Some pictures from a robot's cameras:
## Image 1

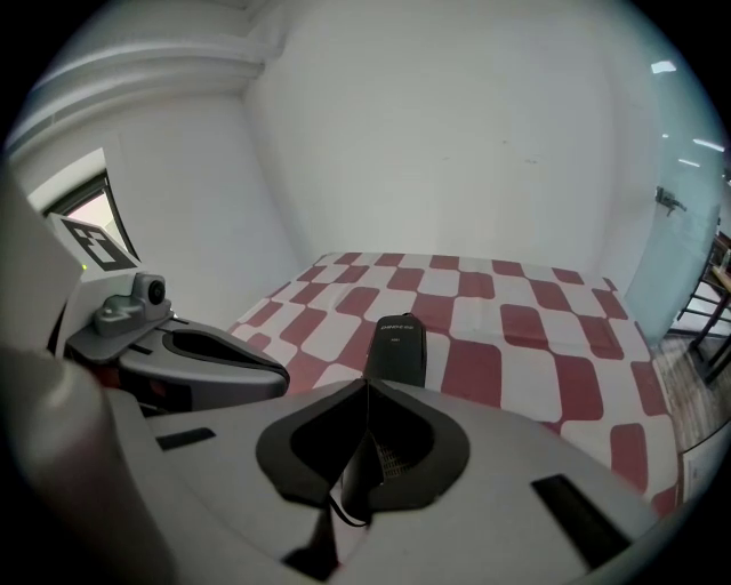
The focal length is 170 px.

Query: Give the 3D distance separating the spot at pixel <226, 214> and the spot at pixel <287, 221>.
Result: 472mm or so.
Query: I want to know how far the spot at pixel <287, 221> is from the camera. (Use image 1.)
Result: I'd estimate 1286mm.
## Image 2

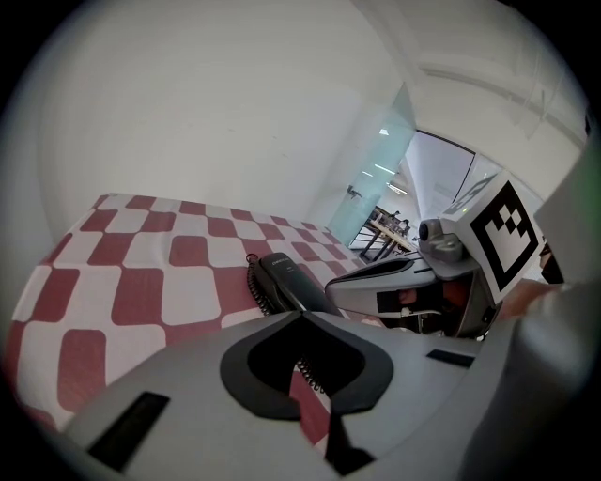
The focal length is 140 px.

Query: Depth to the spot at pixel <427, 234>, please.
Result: Looks like 110mm.
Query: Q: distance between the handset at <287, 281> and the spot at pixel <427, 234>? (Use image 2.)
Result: That's roughly 168mm.
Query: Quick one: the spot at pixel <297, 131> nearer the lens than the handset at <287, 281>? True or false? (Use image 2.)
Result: false
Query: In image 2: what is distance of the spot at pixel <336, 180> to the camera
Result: I'd estimate 1283mm.
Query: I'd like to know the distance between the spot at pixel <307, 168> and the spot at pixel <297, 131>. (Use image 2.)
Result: It's about 298mm.
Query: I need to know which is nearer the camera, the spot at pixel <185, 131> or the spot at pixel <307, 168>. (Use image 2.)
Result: The spot at pixel <185, 131> sits closer.
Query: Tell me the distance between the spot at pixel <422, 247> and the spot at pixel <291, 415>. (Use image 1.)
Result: Roughly 1010mm in a straight line.
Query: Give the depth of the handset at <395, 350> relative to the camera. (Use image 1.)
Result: That's 152mm.
